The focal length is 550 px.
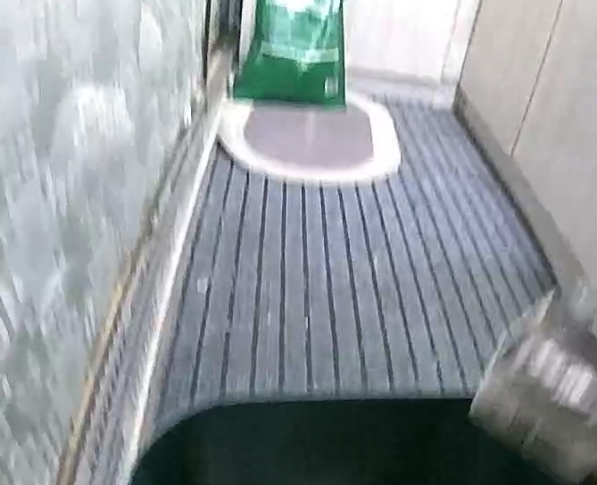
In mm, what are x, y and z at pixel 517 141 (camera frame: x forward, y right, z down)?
(1054, 438, -225)

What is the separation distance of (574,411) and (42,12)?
0.308 meters

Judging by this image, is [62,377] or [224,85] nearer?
[62,377]

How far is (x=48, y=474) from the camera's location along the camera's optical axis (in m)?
0.306

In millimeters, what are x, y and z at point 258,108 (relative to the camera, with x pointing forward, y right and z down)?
(1253, -93, -316)

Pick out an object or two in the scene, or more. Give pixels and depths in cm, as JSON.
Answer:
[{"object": "grey striped floor mat", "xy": [348, 271], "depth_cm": 79.8}]

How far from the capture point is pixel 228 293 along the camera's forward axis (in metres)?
0.731

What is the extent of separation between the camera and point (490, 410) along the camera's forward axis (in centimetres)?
12.0

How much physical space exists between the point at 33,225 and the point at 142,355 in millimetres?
272

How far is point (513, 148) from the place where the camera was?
1066 millimetres

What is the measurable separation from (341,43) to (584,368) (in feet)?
4.155

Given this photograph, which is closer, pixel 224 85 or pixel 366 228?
pixel 366 228

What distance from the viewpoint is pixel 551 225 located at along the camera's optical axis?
2.907 ft

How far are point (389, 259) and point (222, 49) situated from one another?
0.736 metres

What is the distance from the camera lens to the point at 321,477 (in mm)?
272

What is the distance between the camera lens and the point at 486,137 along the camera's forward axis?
3.974 ft

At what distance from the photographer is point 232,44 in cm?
134.7

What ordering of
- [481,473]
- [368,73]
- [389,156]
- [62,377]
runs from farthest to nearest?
[368,73] → [389,156] → [62,377] → [481,473]
